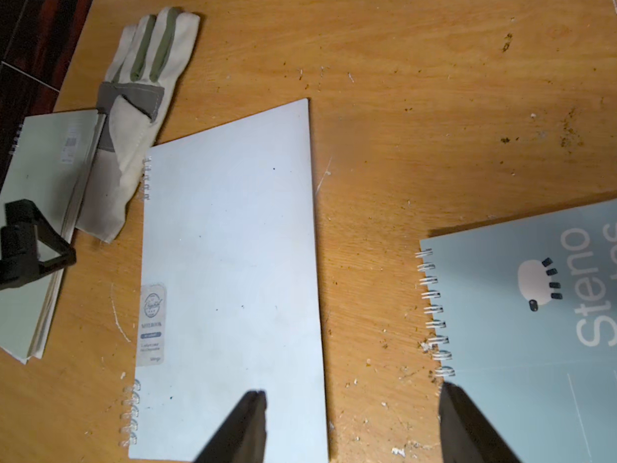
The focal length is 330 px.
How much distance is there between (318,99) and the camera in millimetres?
281

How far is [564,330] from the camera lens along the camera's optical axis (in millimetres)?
171

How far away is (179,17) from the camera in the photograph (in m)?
0.380

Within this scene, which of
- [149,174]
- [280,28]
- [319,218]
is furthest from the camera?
[149,174]

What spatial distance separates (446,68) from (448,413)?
225 mm

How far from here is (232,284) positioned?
0.285 meters

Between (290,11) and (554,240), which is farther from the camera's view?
(290,11)

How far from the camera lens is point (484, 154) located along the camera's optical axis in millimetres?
209

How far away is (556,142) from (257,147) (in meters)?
0.227

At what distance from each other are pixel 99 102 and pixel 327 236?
0.354 metres

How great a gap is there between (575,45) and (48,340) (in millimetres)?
532

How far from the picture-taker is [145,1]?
44.0 centimetres

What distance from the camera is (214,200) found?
1.025ft

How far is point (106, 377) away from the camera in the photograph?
33.5 centimetres

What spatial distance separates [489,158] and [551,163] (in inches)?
1.38

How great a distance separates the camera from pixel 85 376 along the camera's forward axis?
0.350 metres

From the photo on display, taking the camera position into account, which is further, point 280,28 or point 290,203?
point 280,28

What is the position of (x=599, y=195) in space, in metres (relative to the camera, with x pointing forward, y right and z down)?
(0.175, 0.168, -0.019)

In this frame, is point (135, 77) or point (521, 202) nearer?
point (521, 202)

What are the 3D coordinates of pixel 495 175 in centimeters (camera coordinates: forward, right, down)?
(20.3, 12.2, -3.4)

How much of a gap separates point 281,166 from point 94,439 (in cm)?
28.3

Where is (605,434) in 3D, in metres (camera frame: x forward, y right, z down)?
(0.156, 0.149, 0.095)

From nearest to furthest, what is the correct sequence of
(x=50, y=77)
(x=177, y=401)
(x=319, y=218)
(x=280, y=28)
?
(x=319, y=218), (x=177, y=401), (x=280, y=28), (x=50, y=77)
